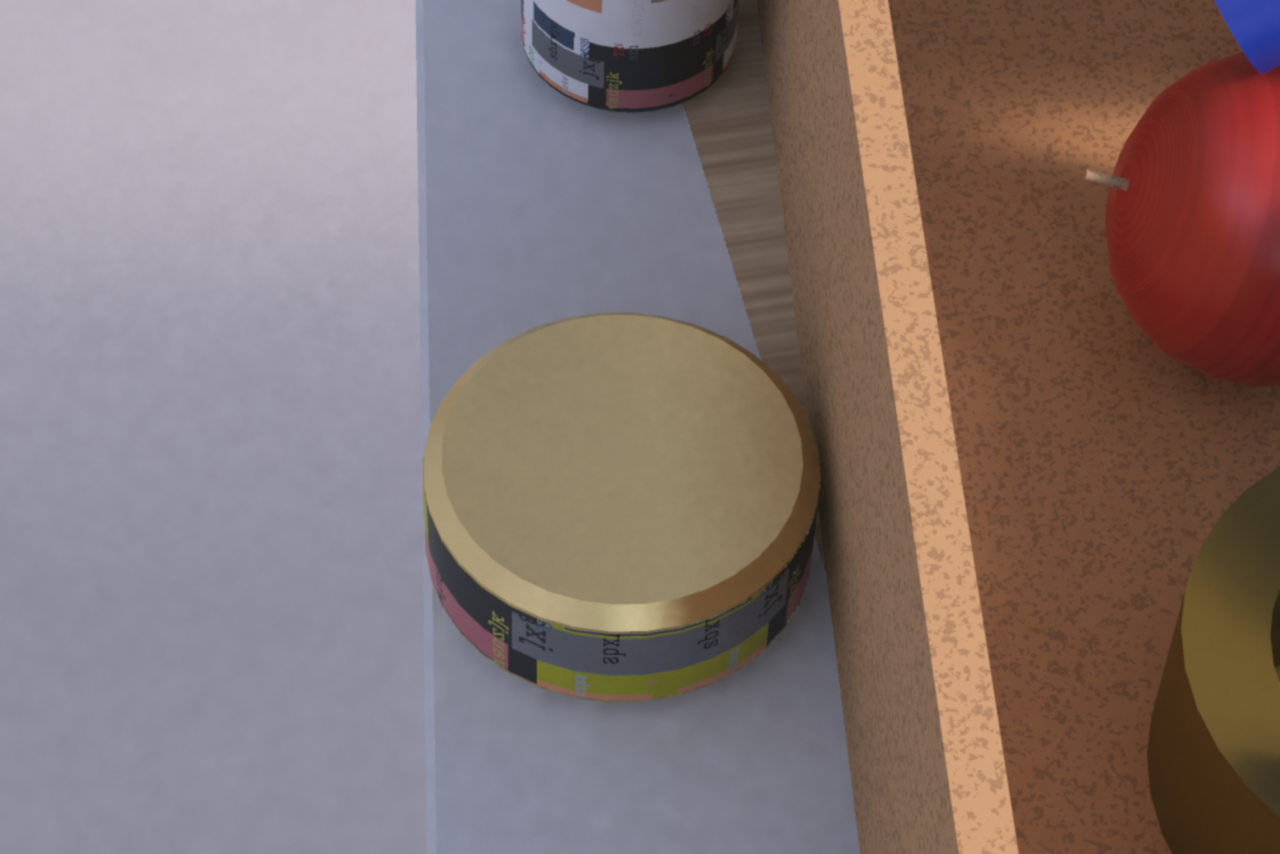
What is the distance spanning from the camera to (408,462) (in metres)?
1.527

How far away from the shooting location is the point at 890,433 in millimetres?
640

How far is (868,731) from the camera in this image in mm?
690

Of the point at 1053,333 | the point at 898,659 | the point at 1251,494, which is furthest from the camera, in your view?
the point at 1053,333

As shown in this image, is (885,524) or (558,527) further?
(558,527)

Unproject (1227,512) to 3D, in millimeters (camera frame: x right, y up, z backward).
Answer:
(121, -18, -704)

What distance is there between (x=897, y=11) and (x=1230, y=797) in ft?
0.848

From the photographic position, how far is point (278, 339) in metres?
1.567

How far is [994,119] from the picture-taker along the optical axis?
0.833m

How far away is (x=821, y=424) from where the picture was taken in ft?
2.468

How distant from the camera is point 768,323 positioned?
79.7 cm

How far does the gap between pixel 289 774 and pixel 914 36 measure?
2.172 feet

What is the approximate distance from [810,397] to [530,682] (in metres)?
0.096

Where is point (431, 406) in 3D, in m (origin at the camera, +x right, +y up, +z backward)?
(-0.047, 0.005, -0.780)

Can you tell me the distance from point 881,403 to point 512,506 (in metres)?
0.103

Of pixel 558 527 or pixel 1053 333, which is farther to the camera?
pixel 1053 333

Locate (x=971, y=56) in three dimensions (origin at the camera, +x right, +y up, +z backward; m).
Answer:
(0.082, 0.091, -0.846)

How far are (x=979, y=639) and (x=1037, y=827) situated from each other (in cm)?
12.4

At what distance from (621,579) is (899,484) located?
0.319 feet

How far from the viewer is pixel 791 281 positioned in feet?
2.634

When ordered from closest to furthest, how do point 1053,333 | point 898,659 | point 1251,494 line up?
1. point 898,659
2. point 1251,494
3. point 1053,333

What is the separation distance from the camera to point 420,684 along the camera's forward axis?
145.6 cm
